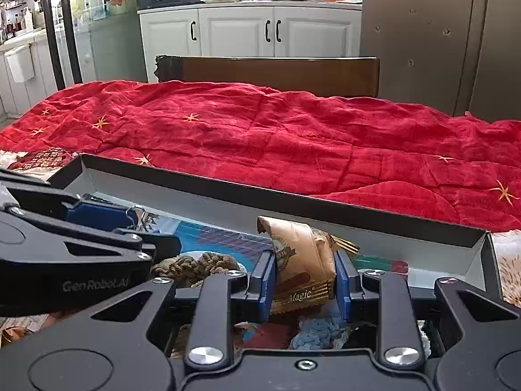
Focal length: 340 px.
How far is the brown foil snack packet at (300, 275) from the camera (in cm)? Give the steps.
Actual size ≈ 3.7 cm
Edge pixels: (292, 222), (306, 307)
Apparent size = √((306 - 292)² + (307 - 222)²) = 86 px
Depth = focal length · actual size / apparent size = 340 · 3.7 / 86 = 14.6 cm
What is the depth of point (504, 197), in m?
0.262
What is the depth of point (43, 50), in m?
1.779
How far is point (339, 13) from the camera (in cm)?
143.3
